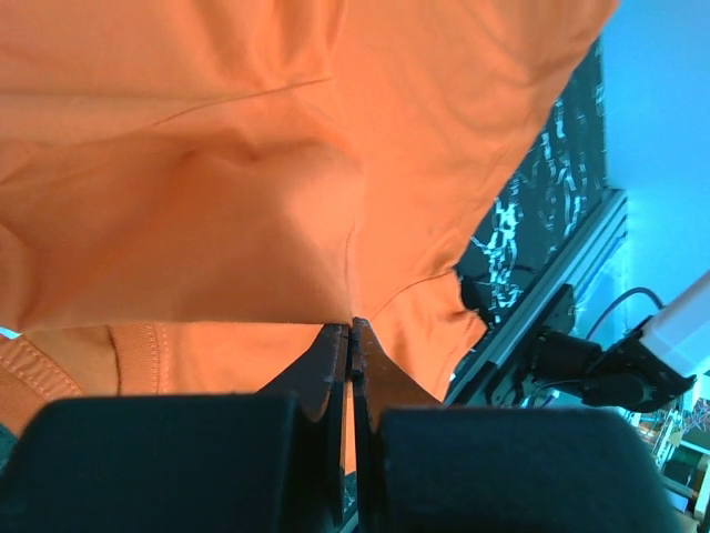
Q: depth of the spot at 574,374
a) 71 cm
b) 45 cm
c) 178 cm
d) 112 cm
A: b
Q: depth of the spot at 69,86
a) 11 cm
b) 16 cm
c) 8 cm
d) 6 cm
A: b
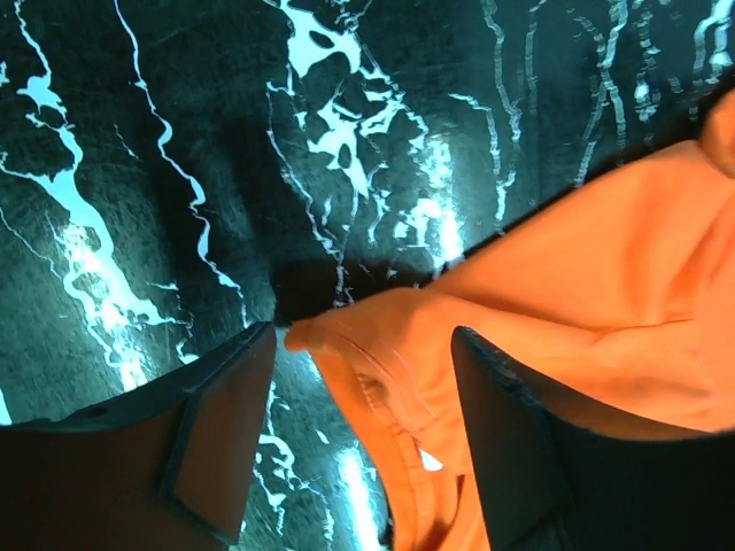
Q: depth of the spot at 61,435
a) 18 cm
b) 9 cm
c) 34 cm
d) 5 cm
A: d
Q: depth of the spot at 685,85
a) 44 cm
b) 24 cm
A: b
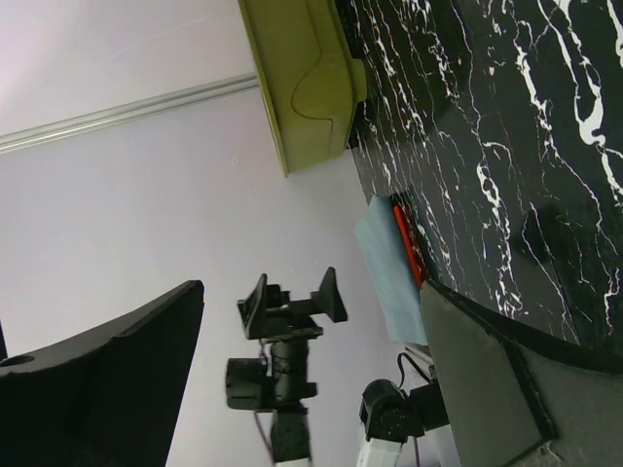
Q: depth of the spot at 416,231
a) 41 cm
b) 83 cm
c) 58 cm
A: c
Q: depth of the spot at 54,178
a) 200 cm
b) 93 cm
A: b
